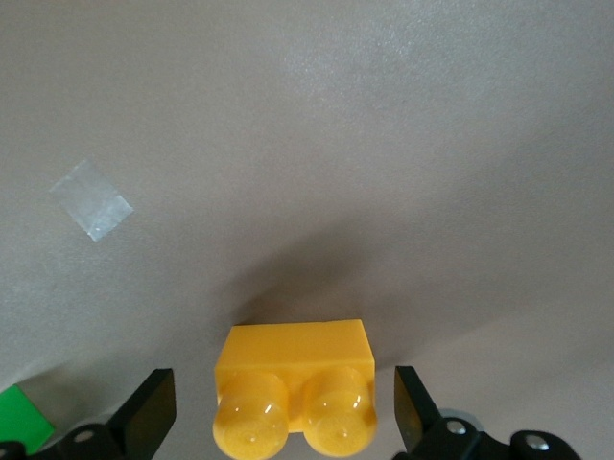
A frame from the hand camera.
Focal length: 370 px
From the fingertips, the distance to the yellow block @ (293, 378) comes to 2cm.
